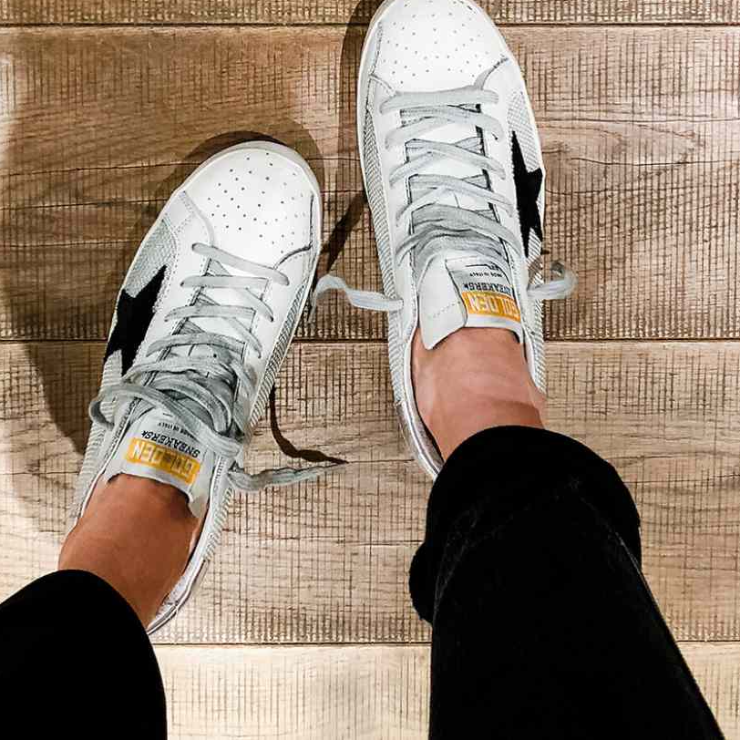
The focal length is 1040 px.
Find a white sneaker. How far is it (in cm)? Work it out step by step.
Location: (204, 335)
Endpoints: (149, 628), (263, 142)
Size in pixels = √((263 − 149)² + (628 − 142)²) = 499 px
Actual size ≈ 26.0 cm
Depth = focal length × actual size / size in pixels = 1040 × 26.0 / 499 = 54.2 cm
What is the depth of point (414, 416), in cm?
52.1
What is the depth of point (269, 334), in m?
0.546
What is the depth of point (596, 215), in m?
0.547
